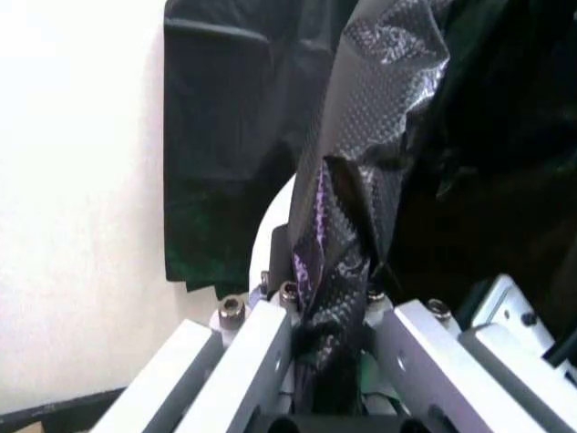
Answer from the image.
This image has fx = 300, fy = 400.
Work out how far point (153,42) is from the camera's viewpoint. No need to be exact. The camera is separated from point (153,42) by 0.33 meters.
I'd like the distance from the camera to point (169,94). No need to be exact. Looking through the camera, point (169,94) is about 0.32 meters away.
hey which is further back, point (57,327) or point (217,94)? From the camera's viewpoint, the farther of point (57,327) and point (217,94) is point (57,327).
